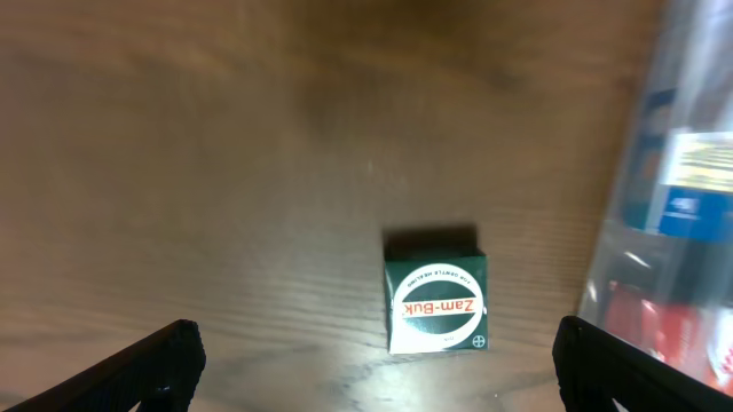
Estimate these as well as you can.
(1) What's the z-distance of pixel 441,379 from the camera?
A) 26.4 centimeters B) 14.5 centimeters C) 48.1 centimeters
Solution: A
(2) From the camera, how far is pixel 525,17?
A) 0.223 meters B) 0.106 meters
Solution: A
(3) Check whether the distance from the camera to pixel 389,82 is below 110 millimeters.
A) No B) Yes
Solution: A
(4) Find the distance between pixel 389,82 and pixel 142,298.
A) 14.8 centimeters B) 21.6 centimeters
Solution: B
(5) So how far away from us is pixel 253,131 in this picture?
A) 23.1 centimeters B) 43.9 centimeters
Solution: A
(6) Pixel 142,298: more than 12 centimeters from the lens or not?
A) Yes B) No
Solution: A
